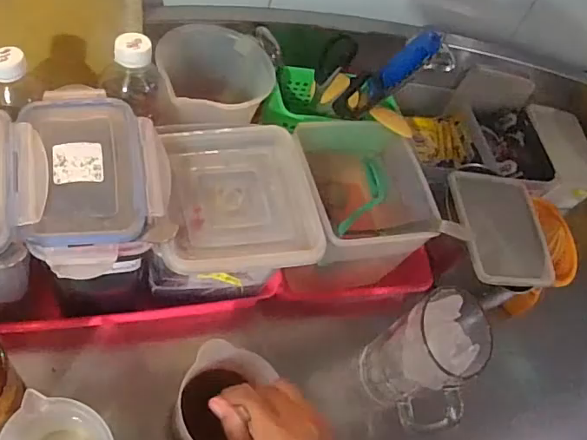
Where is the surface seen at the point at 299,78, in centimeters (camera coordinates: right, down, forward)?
(1.6, -16.1, 60.9)

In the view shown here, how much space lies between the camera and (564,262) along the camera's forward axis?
70.8 centimetres

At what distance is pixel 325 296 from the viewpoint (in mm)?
574

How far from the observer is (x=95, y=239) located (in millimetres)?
378

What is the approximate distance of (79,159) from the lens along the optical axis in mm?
405

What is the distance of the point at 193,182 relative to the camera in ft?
1.558

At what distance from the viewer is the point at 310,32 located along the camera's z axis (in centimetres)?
61.1

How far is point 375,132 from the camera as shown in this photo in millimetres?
610

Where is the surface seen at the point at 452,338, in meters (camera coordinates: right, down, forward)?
(0.158, 0.101, 0.493)

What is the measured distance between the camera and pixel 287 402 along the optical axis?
36.2 centimetres

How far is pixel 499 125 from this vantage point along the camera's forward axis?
79.3 cm
